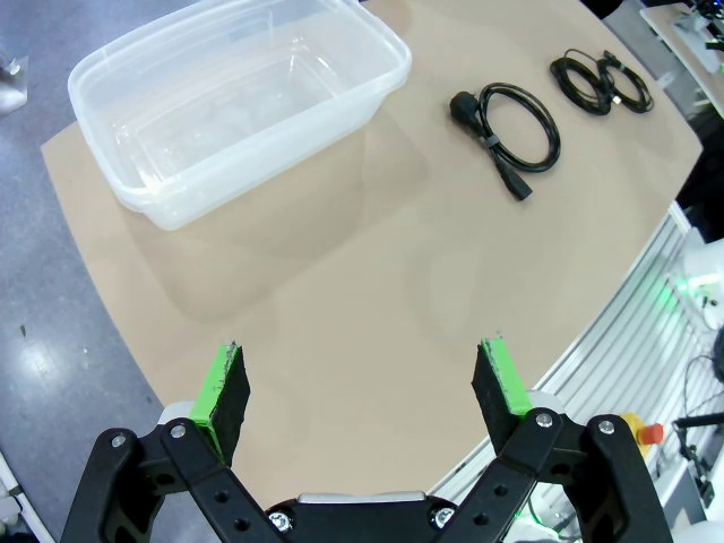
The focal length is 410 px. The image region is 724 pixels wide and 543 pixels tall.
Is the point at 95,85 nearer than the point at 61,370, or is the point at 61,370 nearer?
the point at 95,85

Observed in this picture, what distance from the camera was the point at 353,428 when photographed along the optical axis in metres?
0.39

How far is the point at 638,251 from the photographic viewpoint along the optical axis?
553 millimetres

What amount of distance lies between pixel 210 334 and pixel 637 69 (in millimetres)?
1068

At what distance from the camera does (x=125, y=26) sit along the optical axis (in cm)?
148.5

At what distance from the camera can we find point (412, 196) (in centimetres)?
47.8

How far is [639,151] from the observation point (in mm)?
633

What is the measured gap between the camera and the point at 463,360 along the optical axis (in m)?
0.43

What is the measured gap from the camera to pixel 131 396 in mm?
1083

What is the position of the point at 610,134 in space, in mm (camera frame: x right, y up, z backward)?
(455, 264, -620)

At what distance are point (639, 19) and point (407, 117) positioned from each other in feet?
9.10

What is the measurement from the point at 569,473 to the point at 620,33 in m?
3.18

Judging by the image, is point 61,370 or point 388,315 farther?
point 61,370

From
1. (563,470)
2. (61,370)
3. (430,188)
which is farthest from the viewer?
(61,370)

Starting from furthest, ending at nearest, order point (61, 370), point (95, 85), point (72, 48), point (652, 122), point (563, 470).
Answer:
point (72, 48) > point (61, 370) > point (652, 122) > point (95, 85) > point (563, 470)

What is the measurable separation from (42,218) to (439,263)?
1.45m

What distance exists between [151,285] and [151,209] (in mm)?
100

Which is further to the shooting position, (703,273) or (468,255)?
(703,273)

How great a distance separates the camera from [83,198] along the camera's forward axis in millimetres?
389

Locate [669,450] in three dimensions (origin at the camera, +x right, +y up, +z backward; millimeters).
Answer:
(654, -366, -637)

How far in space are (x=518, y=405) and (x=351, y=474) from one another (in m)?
0.32

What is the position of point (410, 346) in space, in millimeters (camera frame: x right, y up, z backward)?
(52, -72, -425)

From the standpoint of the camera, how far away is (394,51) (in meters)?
0.40
